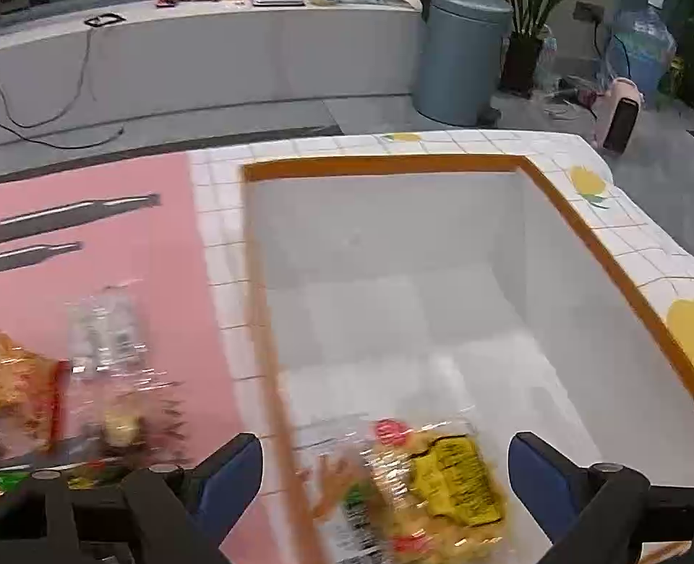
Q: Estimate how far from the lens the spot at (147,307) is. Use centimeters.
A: about 39.4 centimeters
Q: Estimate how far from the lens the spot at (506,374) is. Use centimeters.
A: about 37.1 centimeters
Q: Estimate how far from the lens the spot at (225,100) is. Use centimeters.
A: about 152.8 centimeters
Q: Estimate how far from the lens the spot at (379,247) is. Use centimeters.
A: about 41.3 centimeters
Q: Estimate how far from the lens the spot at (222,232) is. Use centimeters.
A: about 46.6 centimeters
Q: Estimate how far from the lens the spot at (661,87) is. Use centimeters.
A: about 215.6 centimeters
